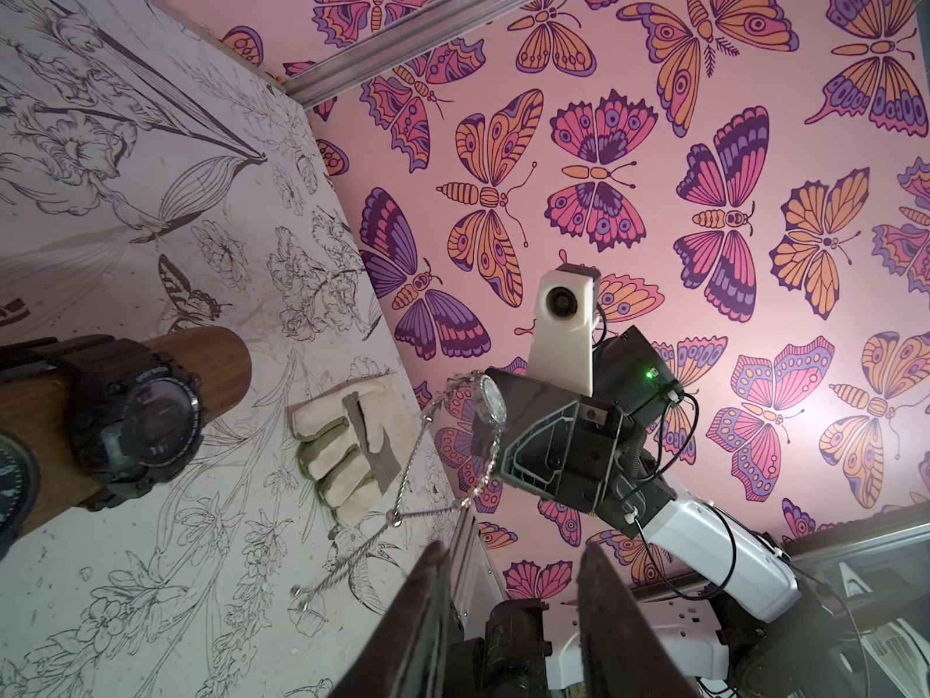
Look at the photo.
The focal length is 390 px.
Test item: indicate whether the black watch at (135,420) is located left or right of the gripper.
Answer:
left
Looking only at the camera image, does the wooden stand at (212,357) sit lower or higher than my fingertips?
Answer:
higher
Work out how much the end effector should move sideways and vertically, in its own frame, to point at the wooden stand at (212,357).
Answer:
left by 17.7 cm, then down by 2.2 cm
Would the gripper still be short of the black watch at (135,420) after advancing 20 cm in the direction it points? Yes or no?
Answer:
no
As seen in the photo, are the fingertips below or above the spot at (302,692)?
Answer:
above
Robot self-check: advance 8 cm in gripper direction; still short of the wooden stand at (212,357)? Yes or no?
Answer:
yes
